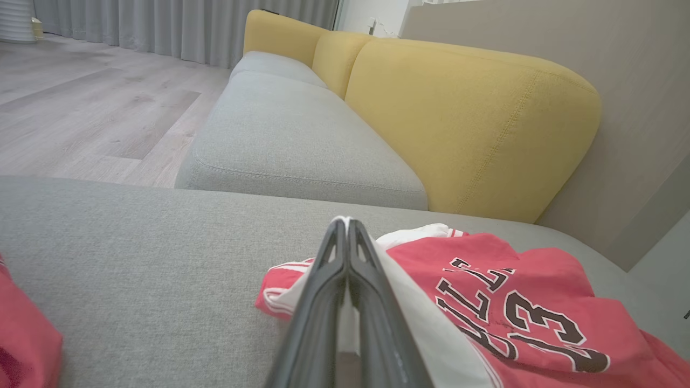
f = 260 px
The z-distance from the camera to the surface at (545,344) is 227mm.
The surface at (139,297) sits 192mm from the camera.
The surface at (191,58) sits 2968mm from the camera.
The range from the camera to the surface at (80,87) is 1494mm.
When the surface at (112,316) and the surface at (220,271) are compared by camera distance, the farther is the surface at (220,271).
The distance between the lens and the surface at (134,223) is 258mm.
